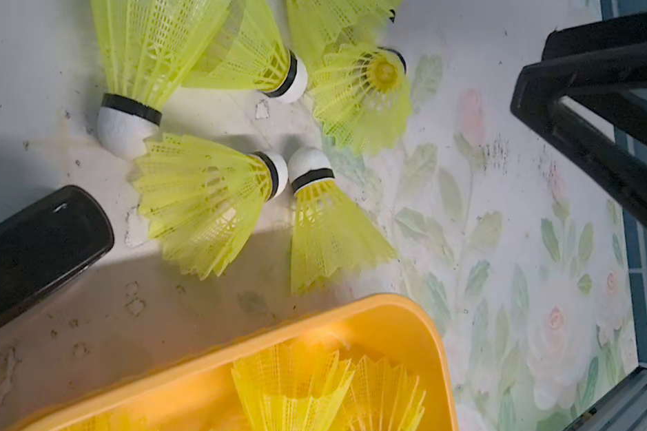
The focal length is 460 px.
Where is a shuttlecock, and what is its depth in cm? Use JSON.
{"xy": [160, 12], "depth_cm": 19.3}
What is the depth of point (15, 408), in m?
0.20
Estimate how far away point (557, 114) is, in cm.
14.2
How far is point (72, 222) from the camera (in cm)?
17.2
